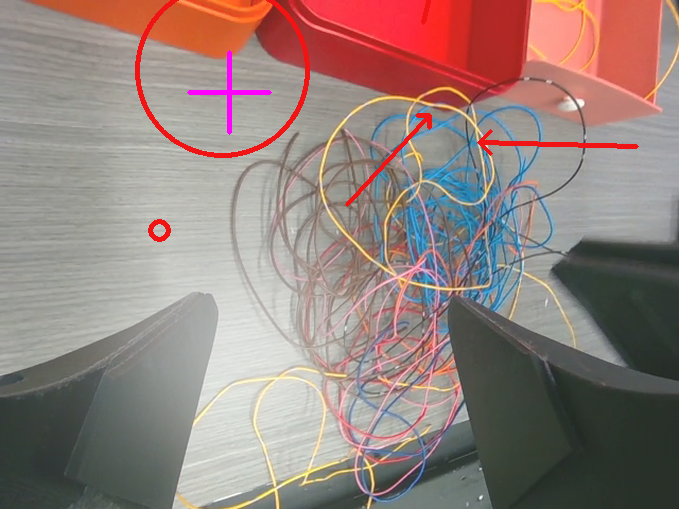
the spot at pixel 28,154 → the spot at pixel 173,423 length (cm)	17.9
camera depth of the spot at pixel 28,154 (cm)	21.0
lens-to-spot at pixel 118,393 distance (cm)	8.4
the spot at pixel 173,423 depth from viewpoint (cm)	11.2
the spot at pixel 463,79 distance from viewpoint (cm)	28.1
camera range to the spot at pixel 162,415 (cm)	10.6
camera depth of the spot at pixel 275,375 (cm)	28.1
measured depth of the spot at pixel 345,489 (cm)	32.4
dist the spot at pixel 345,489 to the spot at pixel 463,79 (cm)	31.6
